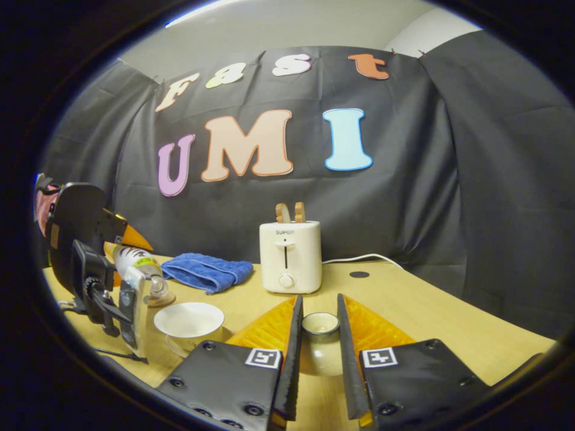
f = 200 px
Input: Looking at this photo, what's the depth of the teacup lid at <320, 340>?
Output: Approximately 3.8 in
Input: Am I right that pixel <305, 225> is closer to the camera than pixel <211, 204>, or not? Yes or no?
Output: Yes
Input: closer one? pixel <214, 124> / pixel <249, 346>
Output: Pixel <249, 346>
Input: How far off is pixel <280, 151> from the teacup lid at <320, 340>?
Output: Approximately 28.6 in
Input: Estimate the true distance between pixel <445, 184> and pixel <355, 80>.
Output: Approximately 26.6 in
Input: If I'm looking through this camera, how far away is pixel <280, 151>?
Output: Approximately 28.2 in
